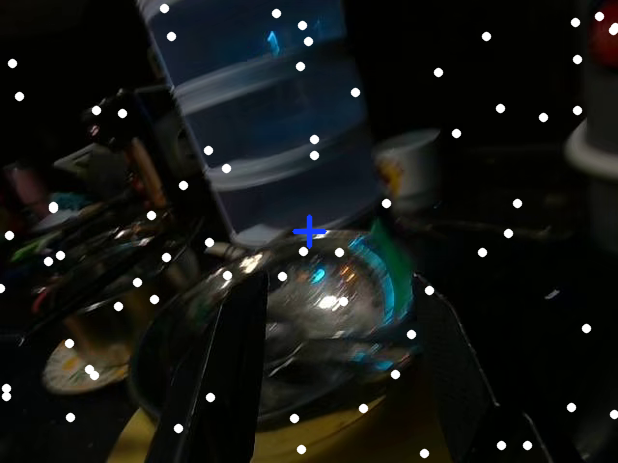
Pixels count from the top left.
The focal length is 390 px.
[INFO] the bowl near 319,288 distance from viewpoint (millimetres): 254
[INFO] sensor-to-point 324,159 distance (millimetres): 454
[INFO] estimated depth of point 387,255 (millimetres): 241
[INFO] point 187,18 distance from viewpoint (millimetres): 426
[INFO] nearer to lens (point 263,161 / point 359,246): point 359,246
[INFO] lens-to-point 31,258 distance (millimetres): 914
